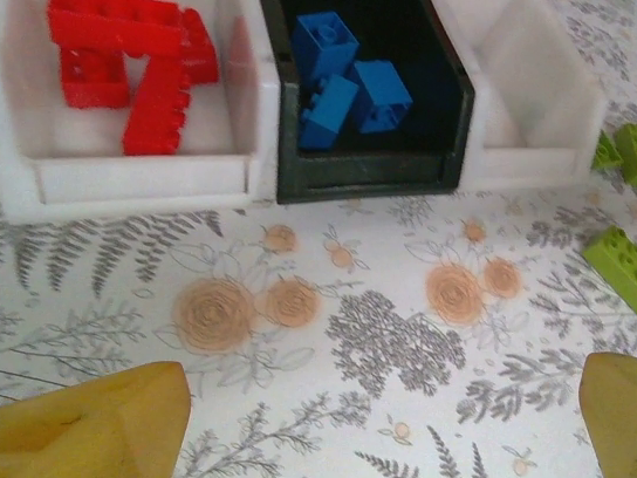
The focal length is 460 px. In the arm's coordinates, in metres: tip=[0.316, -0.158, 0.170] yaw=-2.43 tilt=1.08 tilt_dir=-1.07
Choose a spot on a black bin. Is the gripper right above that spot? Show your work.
Black bin: at (358, 177)
Where the gripper would land: (266, 457)
Offset right in the picture ≈ 0.031 m
Offset up in the picture ≈ 0.145 m
Picture right, in the arm's axes = (cos(yaw), sin(yaw)) = (cos(-2.43), sin(-2.43)) = (-0.757, -0.653)
Picture up, in the arm's axes = (-sin(yaw), cos(yaw)) = (0.653, -0.757)
Move = offset right × picture right + offset up × picture up = 0.031 × (-0.757, -0.653) + 0.145 × (0.653, -0.757) = (0.071, -0.130) m
Goal = tip + move = (0.316, -0.158) + (0.071, -0.130) = (0.387, -0.288) m
Length of the move = √(0.071² + (-0.130)²) = 0.148 m
Lined up (within 0.02 m)? 0.148 ≥ 0.02, so no
